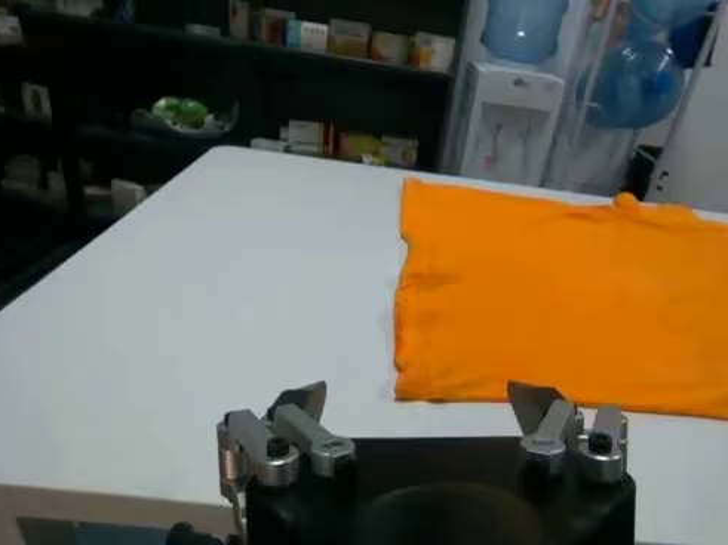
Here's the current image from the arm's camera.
> What distance is the spot at pixel (208, 440) from the camera at? Roughly is fine.
Approx. 28 centimeters.
> Say whether the spot at pixel (114, 113) sits closer to the lens than the spot at pixel (199, 351) does.
No.
> depth of the spot at pixel (110, 470)
Roughly is fine.
Approx. 26 centimeters.
> Tell me the distance from the viewpoint to the spot at pixel (404, 409). Roughly is fine.
Approx. 32 centimeters.
> Taking 17 centimeters as the threshold, is the spot at pixel (6, 403) beyond it from the camera?
Yes.
> Measure how far the spot at pixel (199, 351) and the spot at pixel (110, 470) are from each other. Roughly is fine.
Approx. 10 centimeters.
